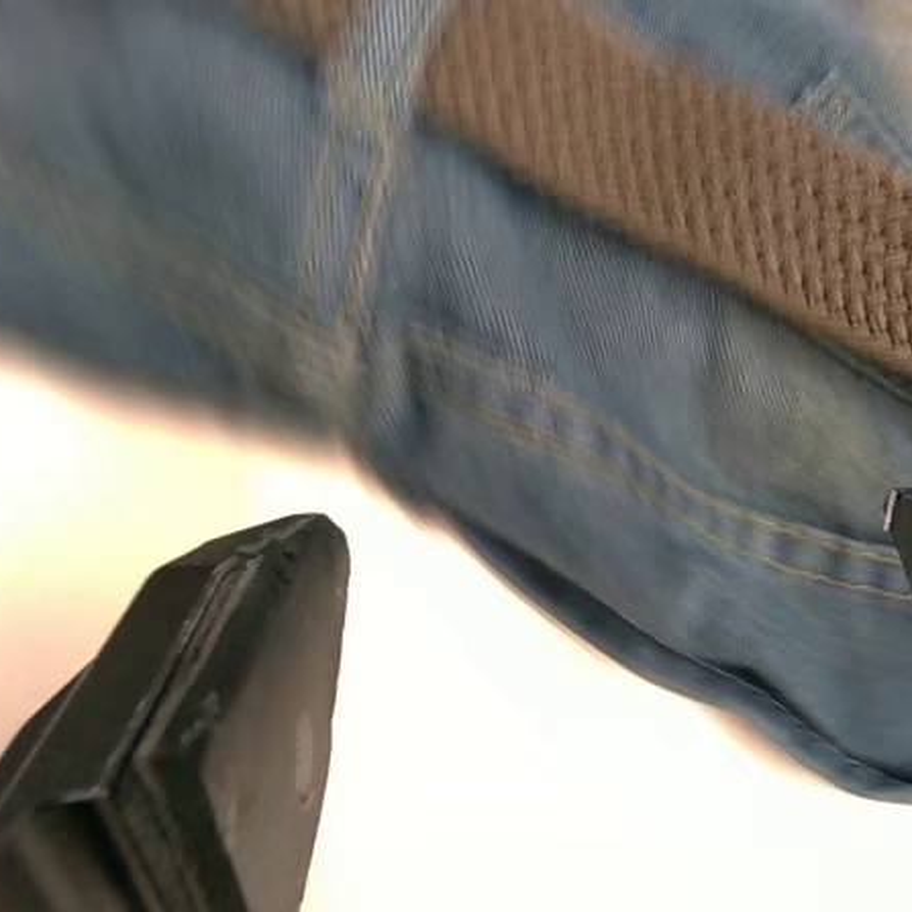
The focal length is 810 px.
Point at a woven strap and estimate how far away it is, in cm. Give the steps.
Location: (704, 172)
Edges: (719, 275), (799, 117)
Apparent size = √((799 - 719)² + (275 - 117)²) = 177 px
Physical size ≈ 2.8 cm
Distance from the camera = focal length × physical size / apparent size = 810 × 2.8 / 177 = 12.8 cm
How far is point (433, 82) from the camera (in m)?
0.12
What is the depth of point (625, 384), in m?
0.13
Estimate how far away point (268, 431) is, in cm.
12.6
